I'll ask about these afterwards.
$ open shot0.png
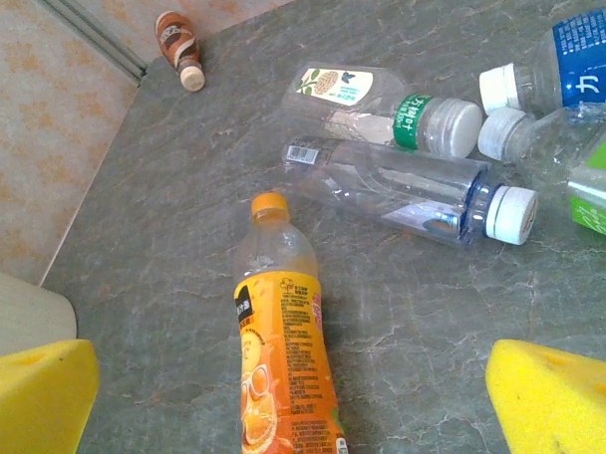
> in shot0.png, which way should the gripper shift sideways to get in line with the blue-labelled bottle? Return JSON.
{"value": "right"}
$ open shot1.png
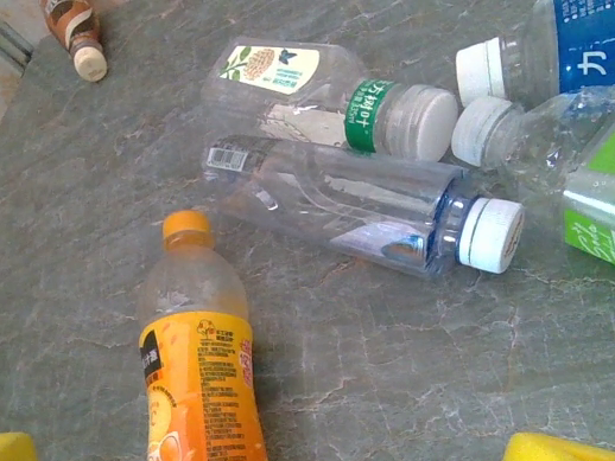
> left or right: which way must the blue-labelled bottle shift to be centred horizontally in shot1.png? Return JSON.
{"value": "left"}
